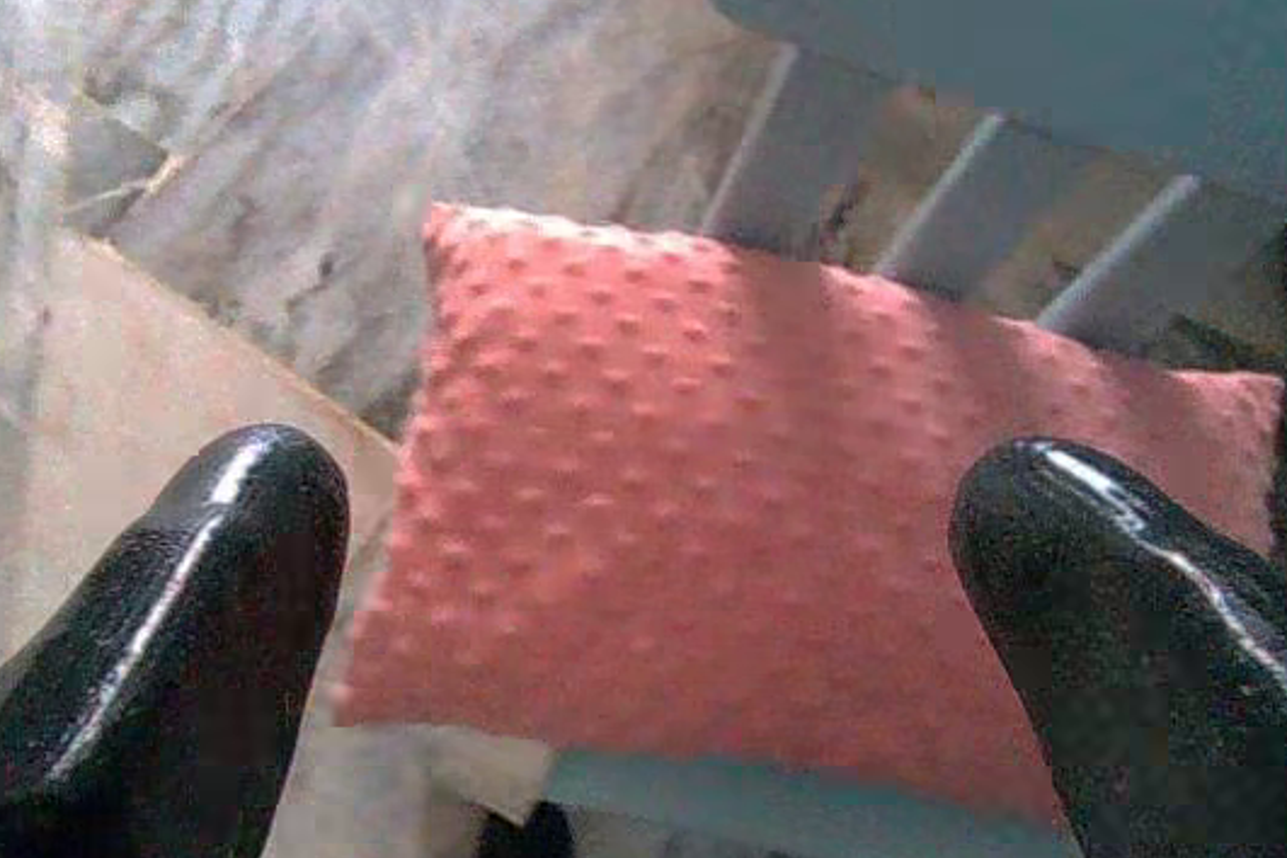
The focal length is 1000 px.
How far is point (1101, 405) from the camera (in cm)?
44.1
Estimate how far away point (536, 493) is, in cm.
39.9
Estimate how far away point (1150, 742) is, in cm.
7.4
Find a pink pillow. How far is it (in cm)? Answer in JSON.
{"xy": [687, 454], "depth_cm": 40.1}
